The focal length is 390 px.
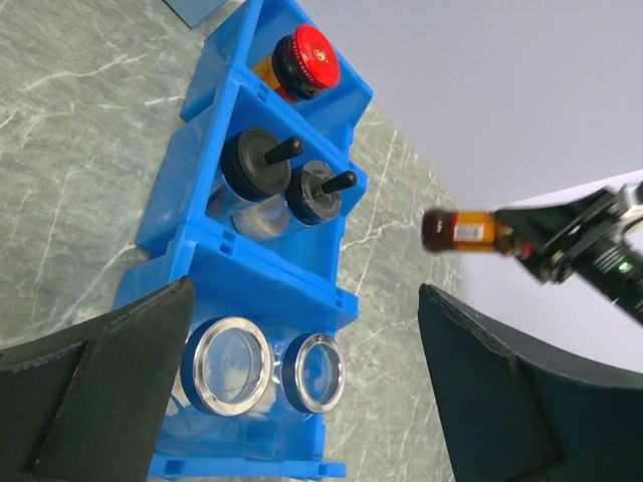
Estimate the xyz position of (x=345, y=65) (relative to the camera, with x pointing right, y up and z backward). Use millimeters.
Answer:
(31, 221, -487)

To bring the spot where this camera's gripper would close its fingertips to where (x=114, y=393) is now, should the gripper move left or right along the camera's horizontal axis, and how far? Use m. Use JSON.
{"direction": "left", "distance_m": 0.043}

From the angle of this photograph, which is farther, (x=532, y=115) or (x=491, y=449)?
(x=532, y=115)

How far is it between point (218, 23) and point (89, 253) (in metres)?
0.34

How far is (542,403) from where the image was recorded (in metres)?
0.07

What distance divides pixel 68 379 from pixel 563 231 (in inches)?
19.01

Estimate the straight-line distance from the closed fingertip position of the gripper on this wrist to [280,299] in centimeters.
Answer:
21.7

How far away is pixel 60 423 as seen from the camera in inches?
2.92

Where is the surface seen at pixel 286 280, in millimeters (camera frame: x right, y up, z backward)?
(-28, -31, -328)

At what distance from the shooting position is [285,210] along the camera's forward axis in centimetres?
39.4

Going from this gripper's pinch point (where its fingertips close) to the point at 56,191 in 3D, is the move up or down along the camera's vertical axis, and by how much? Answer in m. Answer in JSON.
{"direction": "up", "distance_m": 0.059}

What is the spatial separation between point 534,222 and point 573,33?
1.253 ft

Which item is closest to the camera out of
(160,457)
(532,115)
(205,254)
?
(160,457)

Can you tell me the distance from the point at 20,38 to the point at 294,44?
8.87 inches

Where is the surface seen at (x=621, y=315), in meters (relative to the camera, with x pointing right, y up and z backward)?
(0.596, -0.143, -0.769)

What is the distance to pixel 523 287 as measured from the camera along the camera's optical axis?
0.92 m

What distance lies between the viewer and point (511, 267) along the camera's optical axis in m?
0.96

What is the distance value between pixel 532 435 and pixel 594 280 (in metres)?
0.46

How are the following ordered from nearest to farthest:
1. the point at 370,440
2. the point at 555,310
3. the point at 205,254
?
1. the point at 205,254
2. the point at 370,440
3. the point at 555,310

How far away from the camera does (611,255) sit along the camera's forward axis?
427mm

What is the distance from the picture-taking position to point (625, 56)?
643 millimetres

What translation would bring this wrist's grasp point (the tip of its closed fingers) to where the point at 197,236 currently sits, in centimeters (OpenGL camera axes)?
(-7.9, 2.3, -12.2)

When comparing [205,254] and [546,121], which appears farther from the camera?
[546,121]

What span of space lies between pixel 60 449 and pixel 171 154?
34.2cm

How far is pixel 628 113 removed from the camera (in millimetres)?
740

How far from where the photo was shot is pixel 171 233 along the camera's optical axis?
0.31 m

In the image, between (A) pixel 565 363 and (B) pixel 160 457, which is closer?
(A) pixel 565 363
